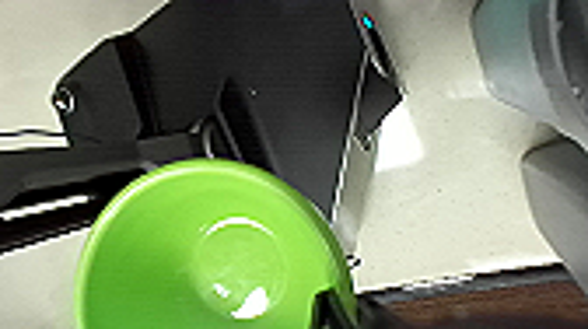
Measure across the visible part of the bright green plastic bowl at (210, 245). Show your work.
Physical size ≈ 12.4 cm
Edges: (85, 245), (337, 245)
Apparent size = 337 - 85 = 252 px
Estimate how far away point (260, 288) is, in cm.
17.7
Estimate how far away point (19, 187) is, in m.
0.255
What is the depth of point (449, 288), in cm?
76.9
